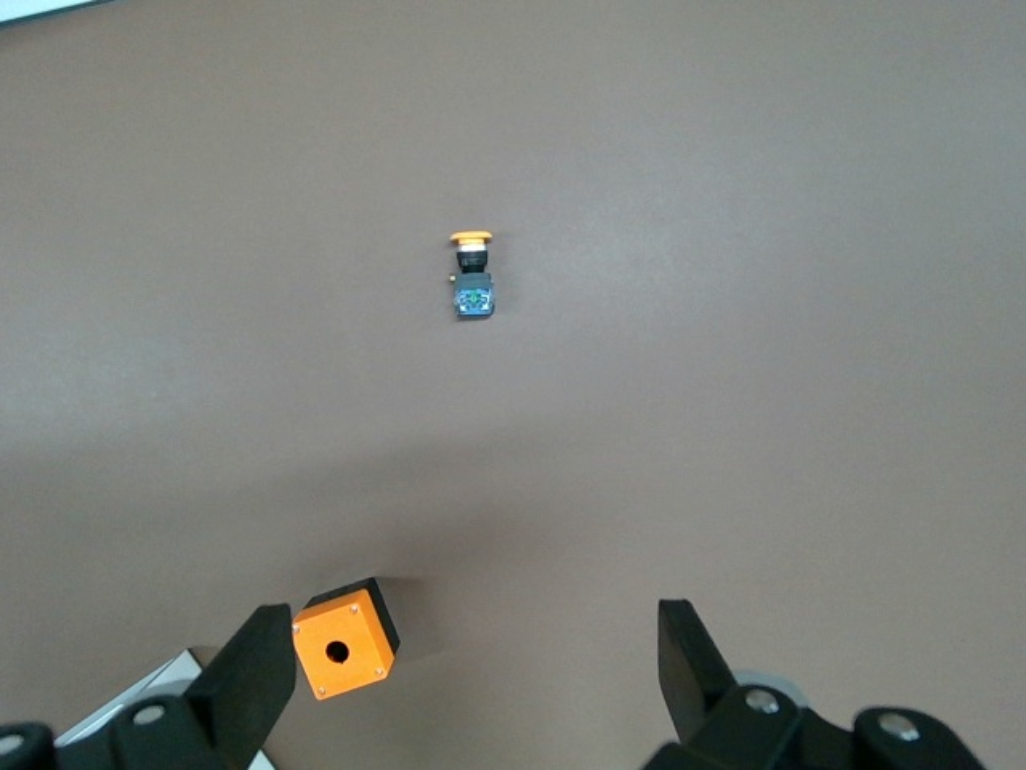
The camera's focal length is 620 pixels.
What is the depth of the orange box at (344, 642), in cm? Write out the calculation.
True size ≈ 8.6 cm
Edges: (328, 599), (362, 687)
Size in pixels = √((362 − 328)² + (687 − 599)²) = 94 px
Depth = focal length × true size ÷ size in pixels = 620 × 8.6 ÷ 94 = 56.7 cm
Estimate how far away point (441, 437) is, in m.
0.61
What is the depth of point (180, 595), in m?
0.64
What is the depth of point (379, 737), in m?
0.64
